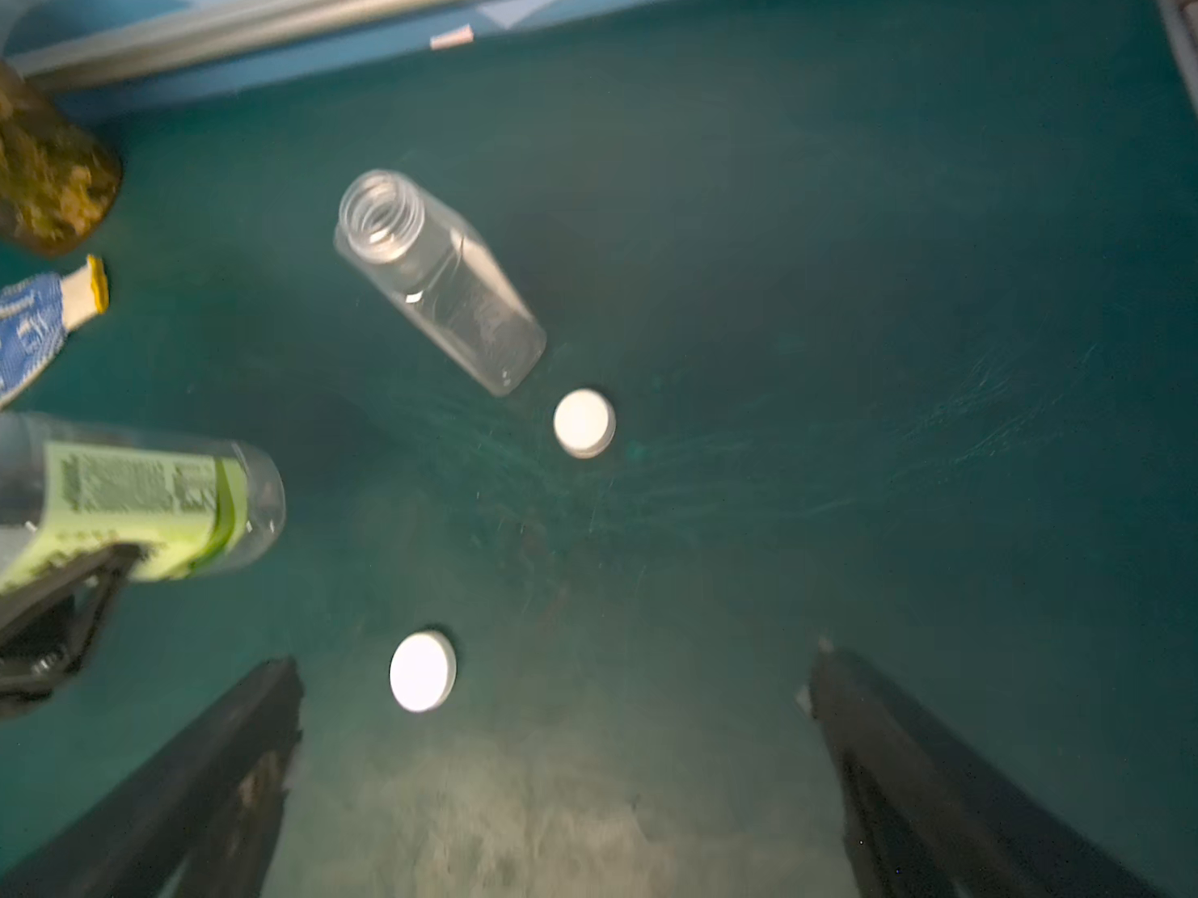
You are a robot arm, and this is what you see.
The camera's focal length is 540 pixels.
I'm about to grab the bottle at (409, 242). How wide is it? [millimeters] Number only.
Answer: 54
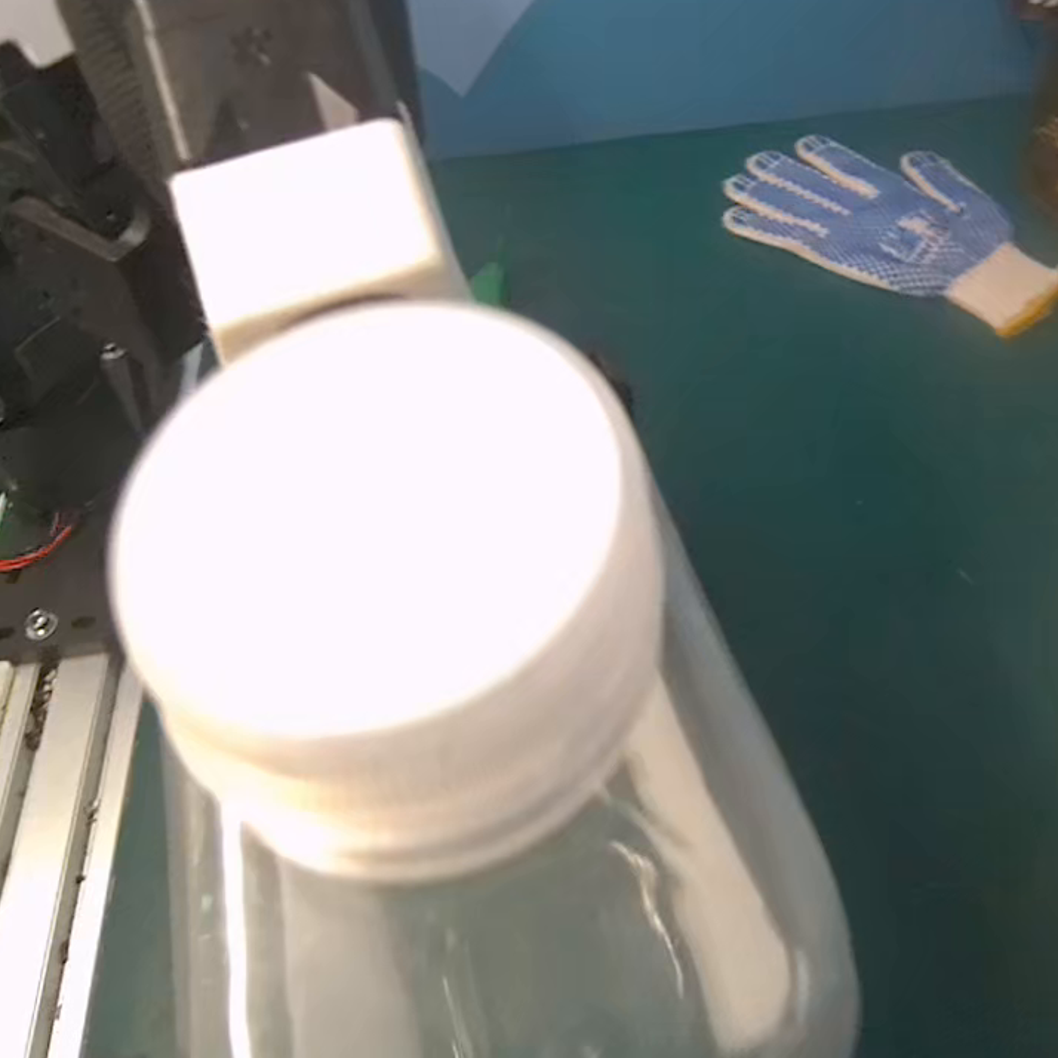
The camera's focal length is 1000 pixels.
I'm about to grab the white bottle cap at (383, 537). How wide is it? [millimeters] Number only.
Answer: 36
